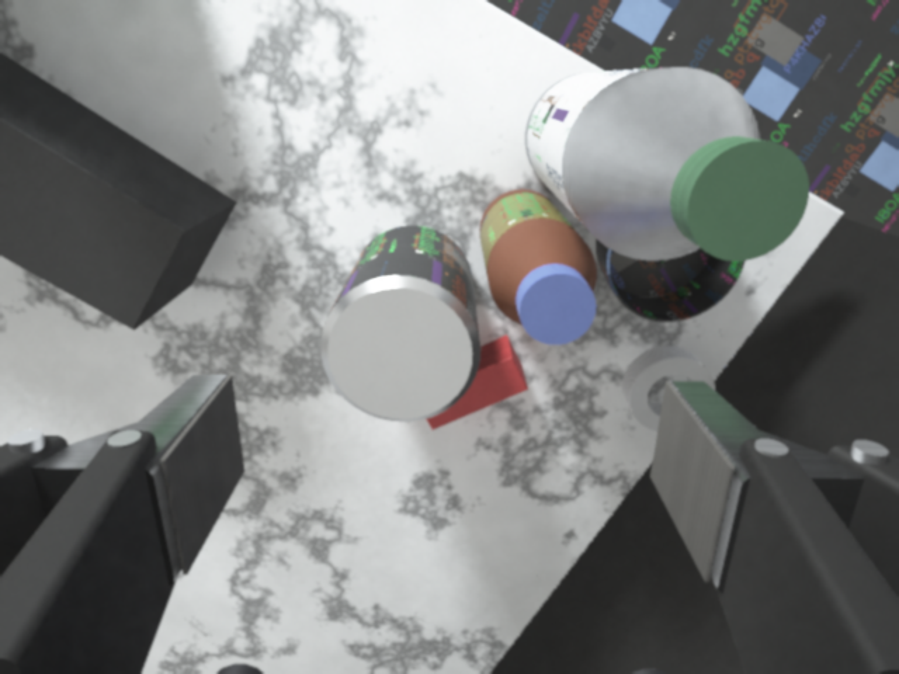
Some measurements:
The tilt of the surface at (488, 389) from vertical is 90 degrees.
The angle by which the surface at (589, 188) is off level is 65 degrees.
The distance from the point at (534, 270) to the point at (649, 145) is 7.6 centimetres.
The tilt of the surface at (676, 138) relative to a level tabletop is 65 degrees.
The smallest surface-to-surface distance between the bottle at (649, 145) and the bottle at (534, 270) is 0.6 centimetres.
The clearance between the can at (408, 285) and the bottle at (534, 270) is 1.1 centimetres.
